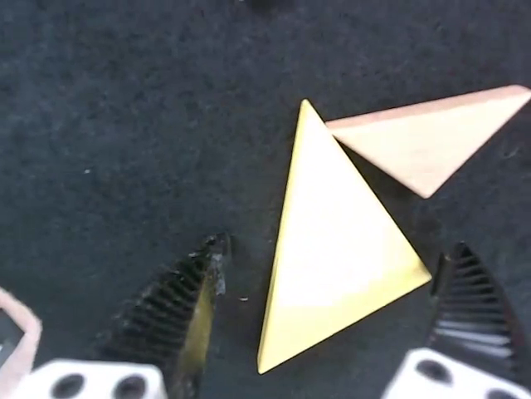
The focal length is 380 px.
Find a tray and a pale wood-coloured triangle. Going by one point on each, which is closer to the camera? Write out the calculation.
Tray: at (13, 328), depth ≈ 12.3 cm
Pale wood-coloured triangle: at (422, 140), depth ≈ 9.7 cm
Comparison: 9.7 < 12.3
Closer: pale wood-coloured triangle
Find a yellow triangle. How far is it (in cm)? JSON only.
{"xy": [331, 249], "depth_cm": 11.3}
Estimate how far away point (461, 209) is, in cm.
12.0
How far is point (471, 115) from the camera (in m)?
0.095
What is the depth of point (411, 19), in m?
0.092
